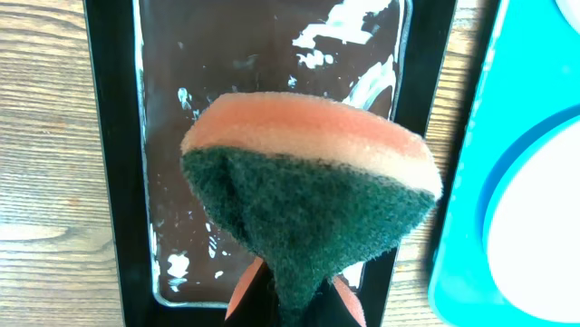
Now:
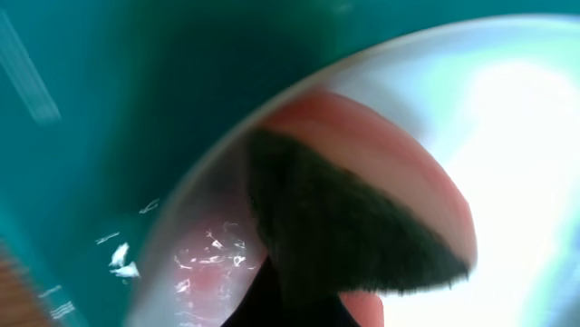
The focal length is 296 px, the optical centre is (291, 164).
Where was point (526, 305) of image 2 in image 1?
out of view
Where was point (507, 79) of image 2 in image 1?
out of view
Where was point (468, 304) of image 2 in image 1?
out of view
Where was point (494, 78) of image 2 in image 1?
out of view
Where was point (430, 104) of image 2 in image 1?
out of view
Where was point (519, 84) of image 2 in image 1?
out of view
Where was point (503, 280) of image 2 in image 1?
out of view
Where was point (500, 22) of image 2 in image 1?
out of view
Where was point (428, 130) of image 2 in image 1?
out of view
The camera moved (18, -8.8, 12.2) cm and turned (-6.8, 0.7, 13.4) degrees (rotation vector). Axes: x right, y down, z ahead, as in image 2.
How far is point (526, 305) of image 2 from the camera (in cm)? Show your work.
In image 1: out of view, so can't triangulate
Depth by eye ~ 12.5 cm
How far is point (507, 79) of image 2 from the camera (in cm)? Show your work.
In image 1: out of view, so can't triangulate
Depth by eye ~ 8.6 cm
